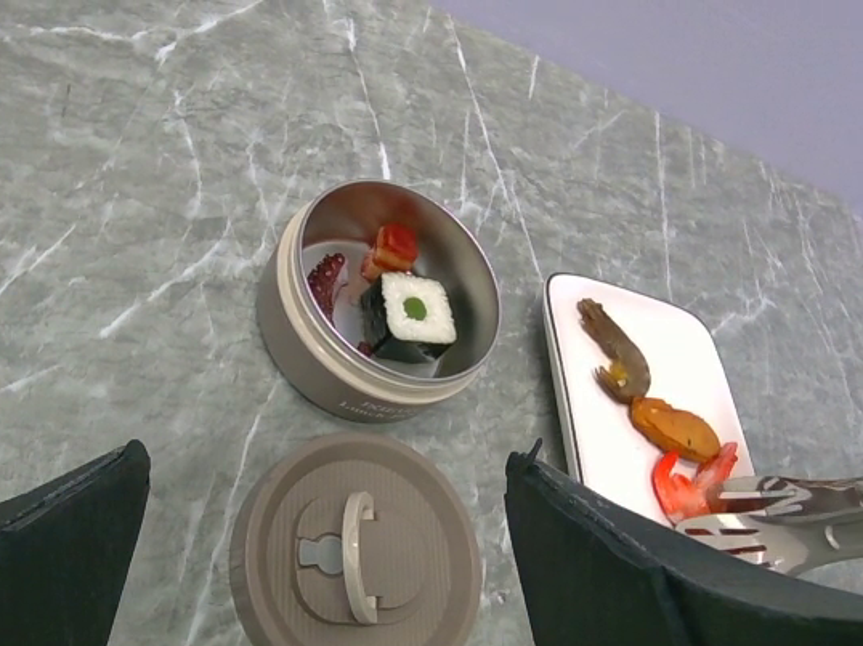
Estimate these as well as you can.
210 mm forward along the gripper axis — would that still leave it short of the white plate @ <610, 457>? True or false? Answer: false
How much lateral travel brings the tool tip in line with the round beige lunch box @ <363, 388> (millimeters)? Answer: 11 mm to the right
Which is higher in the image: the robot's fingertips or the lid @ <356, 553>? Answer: the robot's fingertips
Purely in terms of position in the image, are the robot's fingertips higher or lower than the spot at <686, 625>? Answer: higher
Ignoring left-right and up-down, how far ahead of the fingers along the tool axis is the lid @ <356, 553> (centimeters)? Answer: 2.7 cm
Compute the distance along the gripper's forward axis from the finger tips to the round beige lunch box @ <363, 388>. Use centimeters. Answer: 9.5 cm
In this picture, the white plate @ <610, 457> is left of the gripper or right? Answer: right
